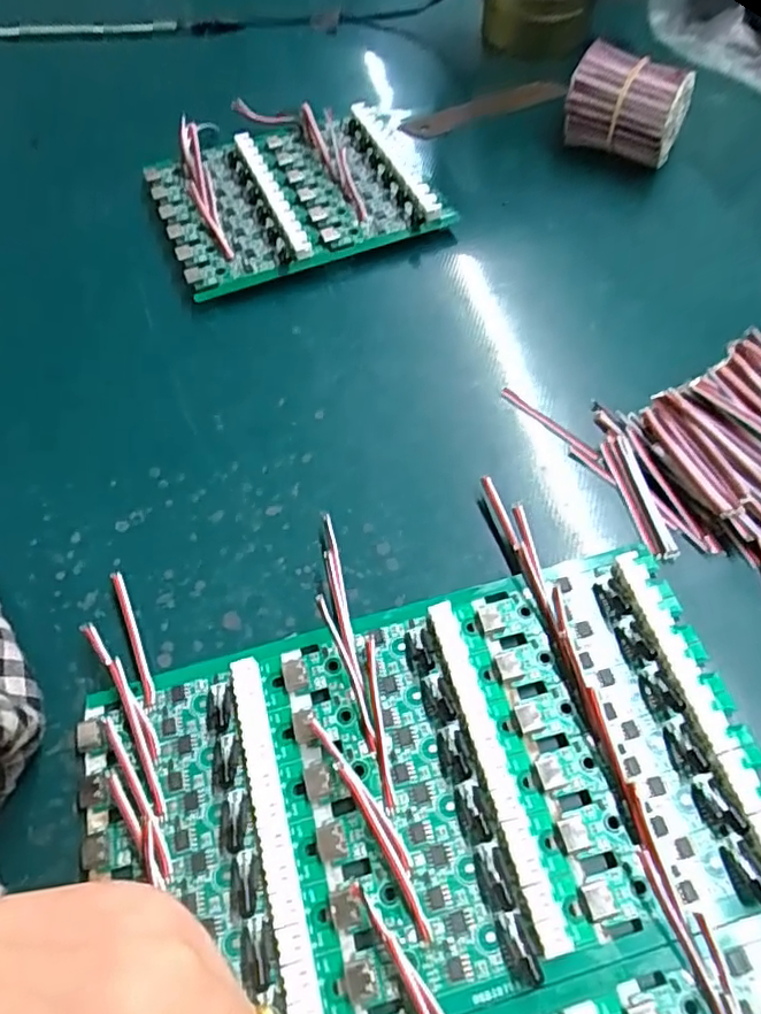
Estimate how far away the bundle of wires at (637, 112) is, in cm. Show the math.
Endpoints: (568, 86), (683, 125)
Real size ≈ 5.9 cm
Size in pixels = sqrt((683 - 568)^2 + (125 - 86)^2) = 121 px
Focal length ≈ 690 px
Depth = focal length * real size / size in pixels = 690 * 5.9 / 121 = 33.6 cm
